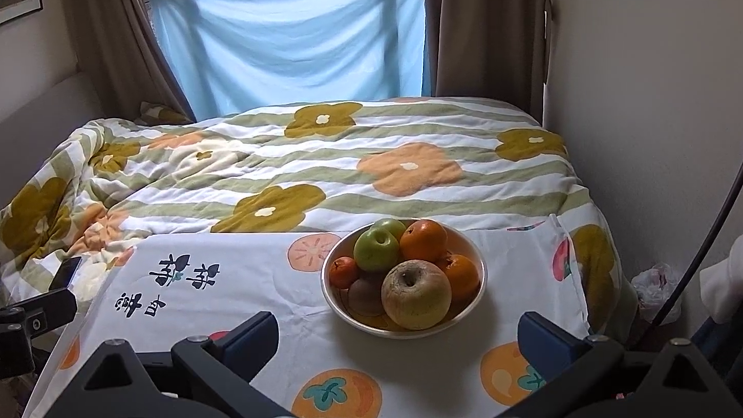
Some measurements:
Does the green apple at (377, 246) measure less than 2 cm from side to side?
no
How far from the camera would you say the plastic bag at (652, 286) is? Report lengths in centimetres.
77.1 cm
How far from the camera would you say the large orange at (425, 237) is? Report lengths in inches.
17.2 in
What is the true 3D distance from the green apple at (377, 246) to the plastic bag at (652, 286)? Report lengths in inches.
29.2 in
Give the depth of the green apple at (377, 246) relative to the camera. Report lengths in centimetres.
43.6 cm
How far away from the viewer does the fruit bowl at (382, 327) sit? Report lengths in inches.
16.4 in
